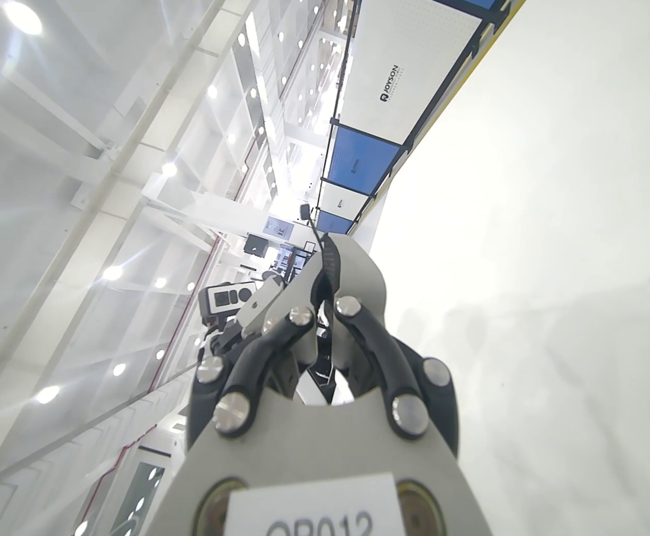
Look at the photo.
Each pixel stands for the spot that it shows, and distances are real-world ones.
Measured point to point, point (265, 218) and point (190, 161) are 2.5 meters apart.
The real-world distance between point (253, 117) and point (530, 152) is approximately 8.3 meters.
The distance from the camera to point (76, 243) minus the distance to point (530, 152) comes out to 4.1 meters.
From the viewpoint, point (190, 161) is farther than point (160, 196) by approximately 1.0 meters.
The distance from the camera to point (253, 117) minus the distance to point (265, 218) comes out to 1.3 meters.
The distance from the camera to point (314, 75) is 6.5 meters.
A straight line from point (160, 196) to point (76, 243) would be 1.7 meters long.
